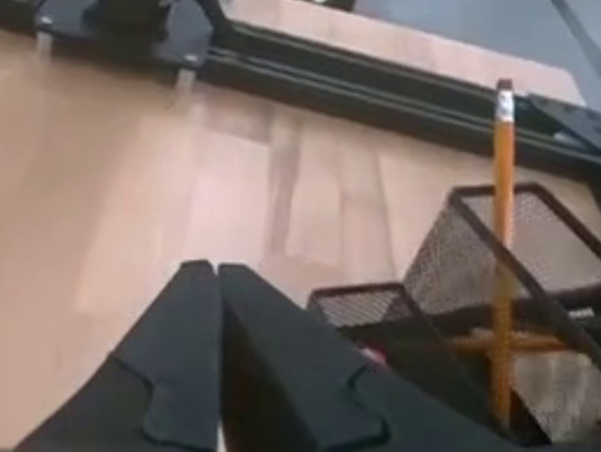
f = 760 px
How far off is the orange pencil @ [501, 233] from whoever took this picture?
Answer: around 362 mm
How far from the camera would you say the spot at [239, 254] is?
Answer: around 431 mm
If you measured from the camera, would the spot at [408, 125] or the spot at [335, 352] be closer?
Answer: the spot at [335, 352]
Of the spot at [68, 12] and the spot at [1, 209], which lies nearer to the camera?
Answer: the spot at [1, 209]
Quick sanity check: the spot at [389, 357] more than 220 mm out from the camera? Reply YES or NO.
Answer: YES
What's the depth of the spot at [433, 322] in this frame?
Answer: around 398 mm
